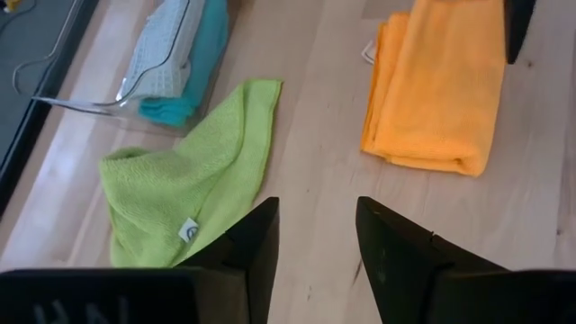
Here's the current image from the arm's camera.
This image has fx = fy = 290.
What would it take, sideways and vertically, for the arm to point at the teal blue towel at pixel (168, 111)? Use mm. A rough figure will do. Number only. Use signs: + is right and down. [-146, -1]
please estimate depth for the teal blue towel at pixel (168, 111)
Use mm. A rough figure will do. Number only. 323
